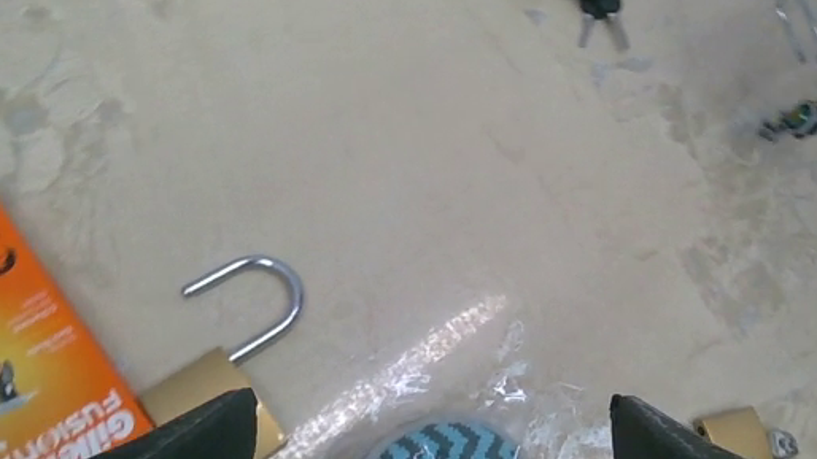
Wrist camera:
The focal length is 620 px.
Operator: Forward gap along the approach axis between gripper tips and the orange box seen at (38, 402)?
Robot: ~8.7 cm
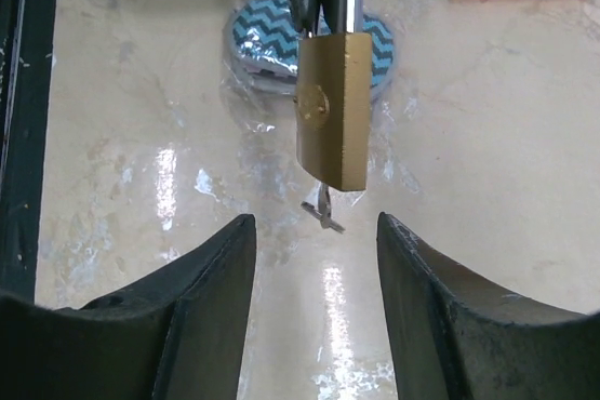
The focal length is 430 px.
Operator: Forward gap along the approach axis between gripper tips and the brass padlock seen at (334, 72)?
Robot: ~2.6 cm
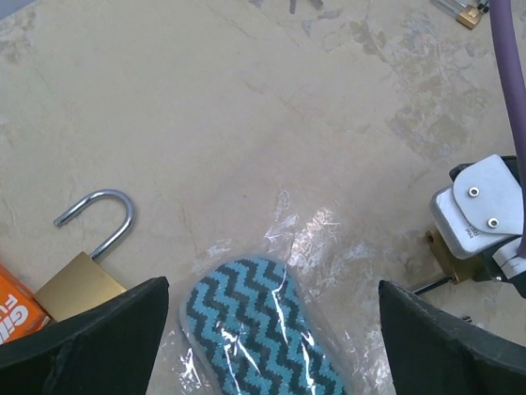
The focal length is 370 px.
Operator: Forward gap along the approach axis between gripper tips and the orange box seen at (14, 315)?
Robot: ~5.3 cm
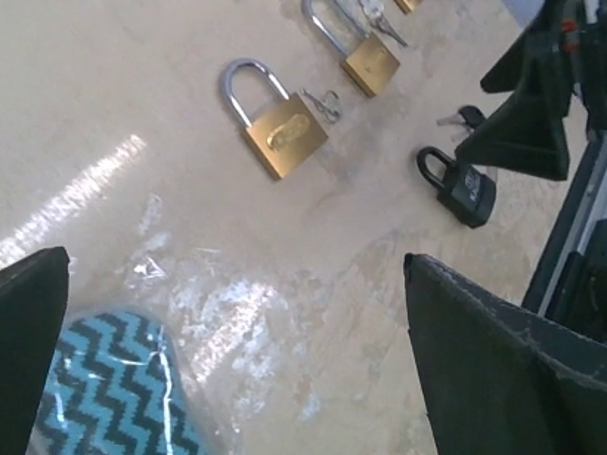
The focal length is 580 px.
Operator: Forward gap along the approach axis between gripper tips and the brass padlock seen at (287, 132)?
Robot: ~25.8 cm
